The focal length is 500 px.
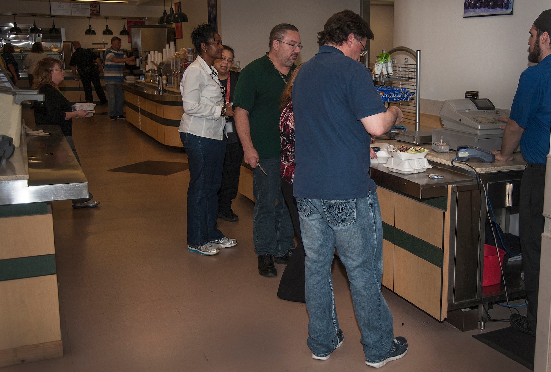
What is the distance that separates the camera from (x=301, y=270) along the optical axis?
9.25 ft

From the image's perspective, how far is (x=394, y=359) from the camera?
2.31 meters

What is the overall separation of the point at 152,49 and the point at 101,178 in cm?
967

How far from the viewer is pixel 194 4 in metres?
9.90

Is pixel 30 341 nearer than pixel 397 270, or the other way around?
pixel 30 341

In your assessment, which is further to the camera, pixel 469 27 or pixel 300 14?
pixel 300 14

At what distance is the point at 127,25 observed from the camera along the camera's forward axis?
18.1 meters

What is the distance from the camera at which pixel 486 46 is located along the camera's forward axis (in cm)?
356

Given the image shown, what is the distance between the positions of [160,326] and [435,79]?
9.56 ft

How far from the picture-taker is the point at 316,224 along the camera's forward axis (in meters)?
2.10

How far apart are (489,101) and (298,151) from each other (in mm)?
1514

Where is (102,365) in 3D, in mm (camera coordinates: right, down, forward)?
(-794, 827, 2293)

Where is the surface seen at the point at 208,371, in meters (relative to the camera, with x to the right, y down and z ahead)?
(-0.30, 0.83, 2.23)

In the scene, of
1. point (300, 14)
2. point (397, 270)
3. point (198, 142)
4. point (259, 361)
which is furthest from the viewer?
point (300, 14)

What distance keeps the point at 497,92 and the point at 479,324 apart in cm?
171

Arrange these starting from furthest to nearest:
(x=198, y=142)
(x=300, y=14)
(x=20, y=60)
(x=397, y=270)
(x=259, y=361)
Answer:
(x=20, y=60)
(x=300, y=14)
(x=198, y=142)
(x=397, y=270)
(x=259, y=361)

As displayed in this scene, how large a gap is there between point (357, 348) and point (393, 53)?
3241 millimetres

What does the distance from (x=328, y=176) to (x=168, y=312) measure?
1383mm

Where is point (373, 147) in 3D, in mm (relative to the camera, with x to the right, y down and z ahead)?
(578, -225, 2955)

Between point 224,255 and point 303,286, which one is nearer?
point 303,286

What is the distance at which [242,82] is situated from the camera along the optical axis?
3.08 m

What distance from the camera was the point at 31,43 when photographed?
1608 cm

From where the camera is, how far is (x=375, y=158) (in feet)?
9.16
